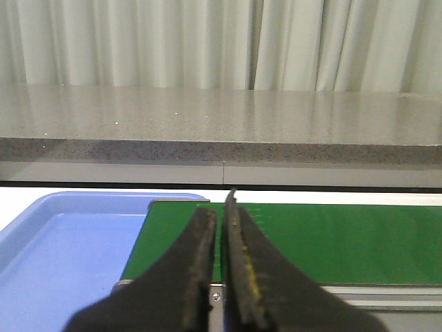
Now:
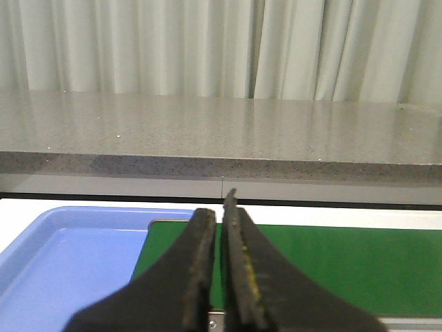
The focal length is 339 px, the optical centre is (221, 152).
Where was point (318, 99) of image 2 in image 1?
[319, 89]
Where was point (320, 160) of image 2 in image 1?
[323, 143]
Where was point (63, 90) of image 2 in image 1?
[62, 84]
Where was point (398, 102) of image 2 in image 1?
[401, 92]
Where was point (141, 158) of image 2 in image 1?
[140, 143]
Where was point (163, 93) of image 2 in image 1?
[162, 86]
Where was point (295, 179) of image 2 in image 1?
[298, 163]
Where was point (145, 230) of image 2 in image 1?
[144, 214]
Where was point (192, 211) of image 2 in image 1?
[193, 194]
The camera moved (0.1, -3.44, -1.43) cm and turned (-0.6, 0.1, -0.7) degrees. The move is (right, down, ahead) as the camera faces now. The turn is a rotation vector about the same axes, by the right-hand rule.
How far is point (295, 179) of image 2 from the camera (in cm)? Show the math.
Match in image 1: (298, 163)
Lens distortion: small
Without the rotation = (298, 163) rotated by (0.6, -0.1, 0.7) degrees = (297, 160)
Parallax in y = 160 − 179 = -19 px
Pixels from centre = 160 − 152 = 8 px
Depth = (focal length × move down − pixels from centre × move ahead) / parallax = (339 × (-3.44) − 8 × (-1.43)) / (-19) = (-1166.16 − (-11.44)) / (-19) = -1154.72 / (-19) = 60.8 cm
